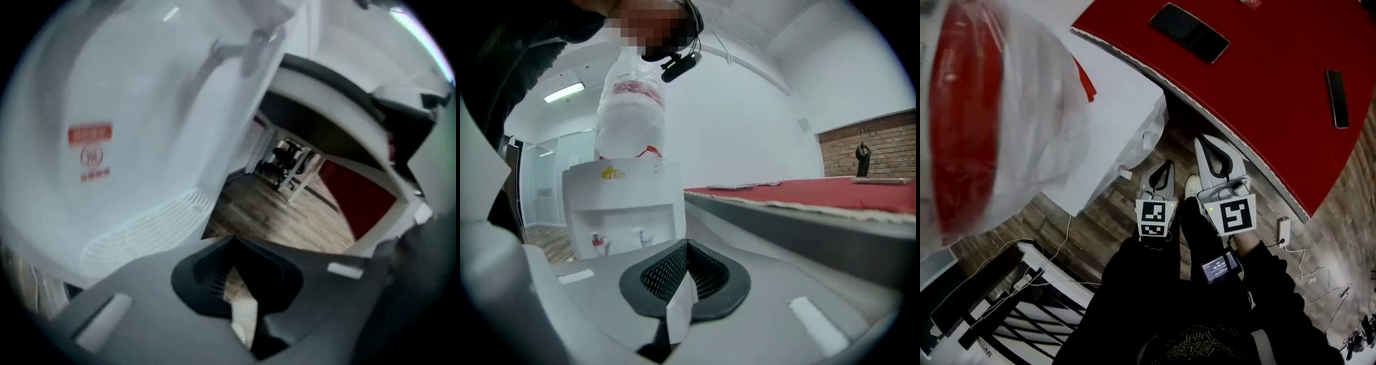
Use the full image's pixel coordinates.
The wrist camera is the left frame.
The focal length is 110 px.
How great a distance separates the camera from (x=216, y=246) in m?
0.077

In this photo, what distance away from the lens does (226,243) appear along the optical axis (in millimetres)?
86
